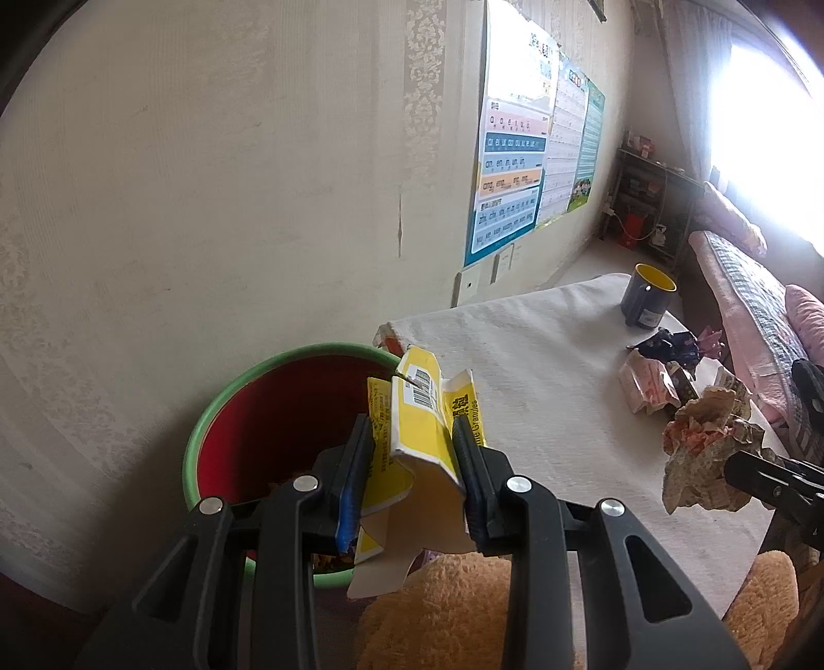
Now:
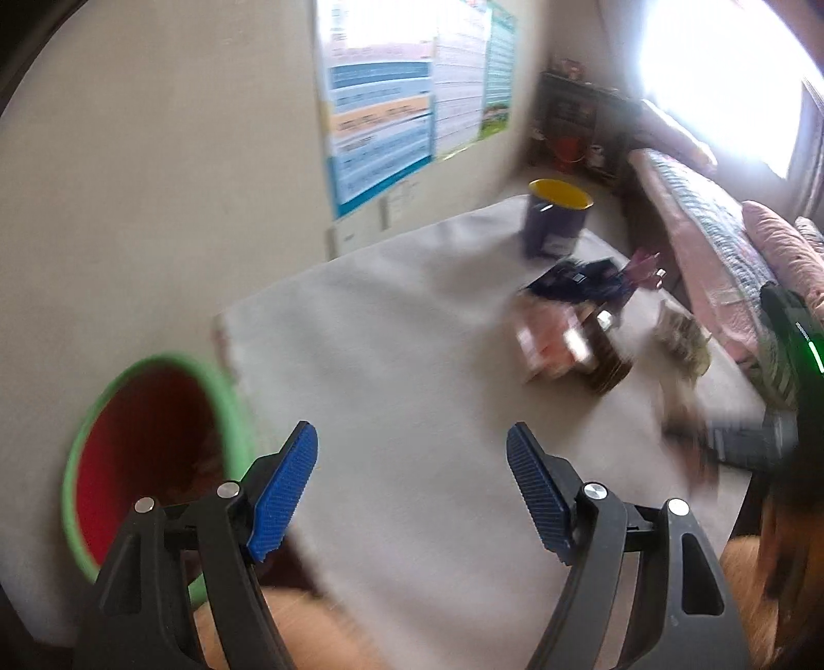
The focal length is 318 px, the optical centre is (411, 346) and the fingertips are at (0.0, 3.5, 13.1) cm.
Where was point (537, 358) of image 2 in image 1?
[644, 396]
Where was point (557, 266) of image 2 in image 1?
[658, 333]
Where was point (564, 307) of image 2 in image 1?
[660, 363]
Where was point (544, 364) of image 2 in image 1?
[649, 400]
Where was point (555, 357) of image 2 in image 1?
[657, 396]
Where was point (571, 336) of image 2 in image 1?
[666, 383]
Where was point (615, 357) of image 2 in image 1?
[693, 401]
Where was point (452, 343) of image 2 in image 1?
[585, 381]
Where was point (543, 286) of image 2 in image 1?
[647, 346]
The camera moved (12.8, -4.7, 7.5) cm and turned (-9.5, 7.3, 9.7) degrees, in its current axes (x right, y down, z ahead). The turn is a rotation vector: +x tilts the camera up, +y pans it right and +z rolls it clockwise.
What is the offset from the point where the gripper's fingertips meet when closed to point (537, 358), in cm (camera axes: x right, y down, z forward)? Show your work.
In image 1: (644, 396)
Lens distortion: too large to triangulate
Depth ~ 25.5 cm
Right of the camera ~ 10.7 cm
Down from the camera ~ 1.0 cm
From the fingertips = (right, down, depth) - fingertips = (10.7, 1.0, 25.5) - (0.0, 3.5, 13.1) = (10.7, -2.5, 12.4) cm
Would the fingertips close on that exact spot? no
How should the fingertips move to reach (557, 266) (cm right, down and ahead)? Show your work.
In image 1: (658, 333)
Lens distortion: too large to triangulate
Depth ~ 28.4 cm
Right of the camera ~ 14.5 cm
Down from the camera ~ -8.0 cm
From the fingertips = (right, down, depth) - fingertips = (14.5, -8.0, 28.4) - (0.0, 3.5, 13.1) = (14.5, -11.5, 15.3) cm
Would the fingertips close on that exact spot? no
